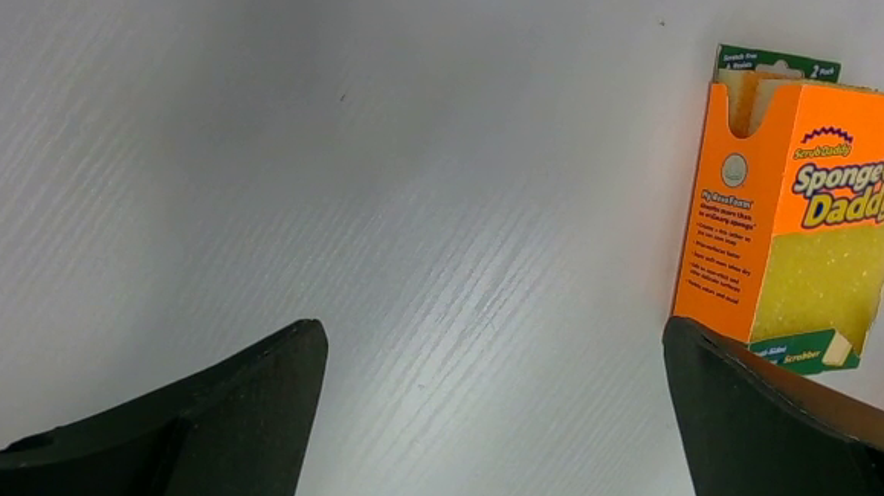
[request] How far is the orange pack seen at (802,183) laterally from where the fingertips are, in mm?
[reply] Right by 115 millimeters.
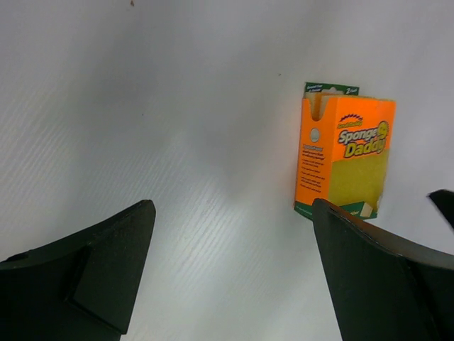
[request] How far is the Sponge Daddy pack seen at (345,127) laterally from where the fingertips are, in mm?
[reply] Right by 98 millimeters.
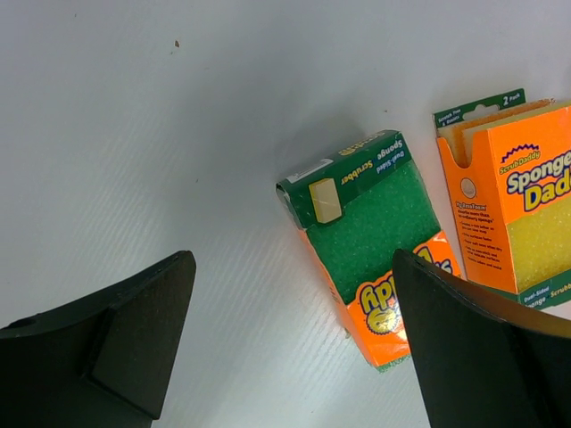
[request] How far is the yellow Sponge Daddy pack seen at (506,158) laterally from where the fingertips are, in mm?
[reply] Right by 119 millimeters.
